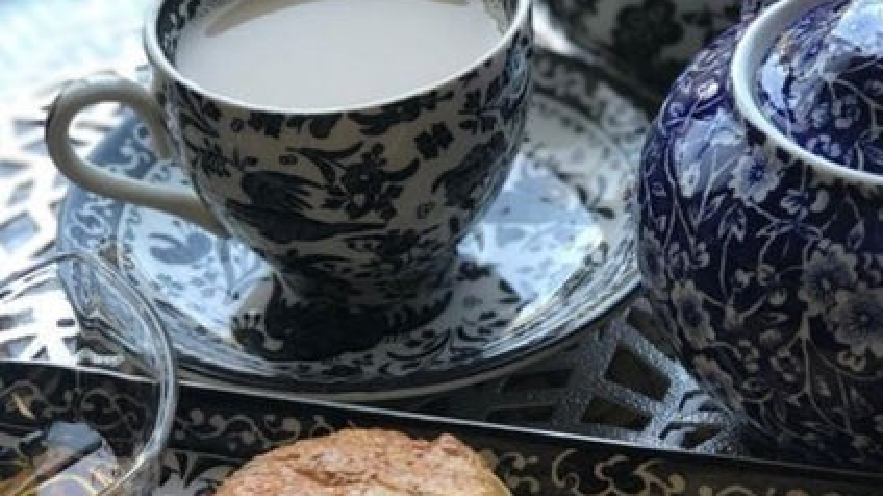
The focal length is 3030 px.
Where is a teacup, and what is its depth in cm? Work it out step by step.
Position in the image: (330, 105)
Opposite edges: (96, 192), (530, 17)
Size in the image = sqrt((530 - 96)**2 + (192 - 17)**2) = 468 px
Physical size ~ 10.9 cm
Depth = focal length * physical size / size in the image = 3030 * 10.9 / 468 = 70.6 cm
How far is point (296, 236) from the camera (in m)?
0.691
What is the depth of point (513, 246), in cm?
74.4
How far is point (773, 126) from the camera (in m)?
0.625
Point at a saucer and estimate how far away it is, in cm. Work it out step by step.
Position in the image: (496, 276)
Opposite edges: (63, 246), (629, 221)
Size in the image = sqrt((629 - 63)**2 + (246 - 221)**2) = 567 px
Physical size ~ 13.8 cm
Depth = focal length * physical size / size in the image = 3030 * 13.8 / 567 = 73.7 cm
